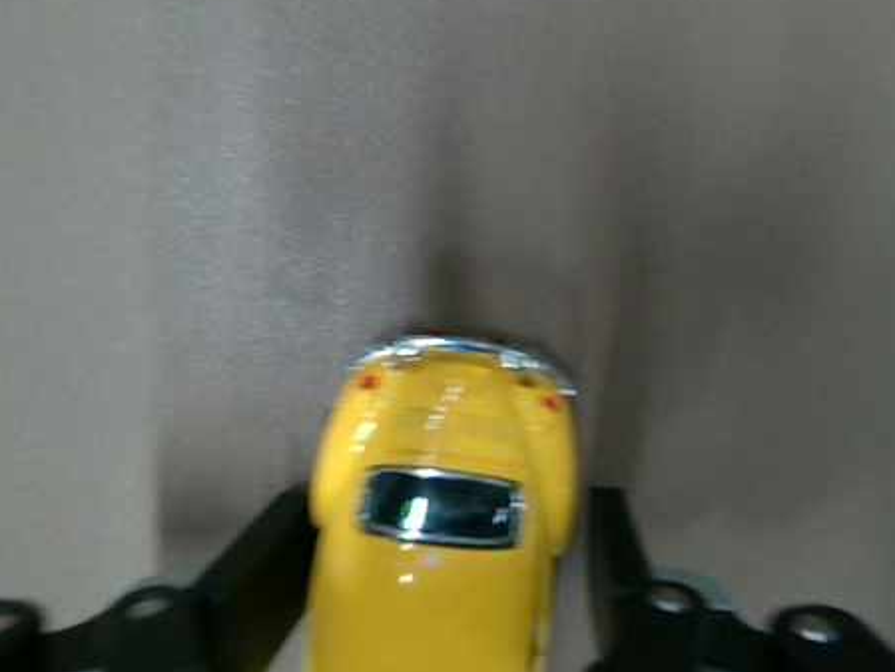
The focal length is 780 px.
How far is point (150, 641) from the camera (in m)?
0.103
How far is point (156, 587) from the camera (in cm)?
11.6
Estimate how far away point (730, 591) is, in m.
0.154
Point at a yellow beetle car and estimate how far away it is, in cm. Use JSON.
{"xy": [435, 515], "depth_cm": 12.6}
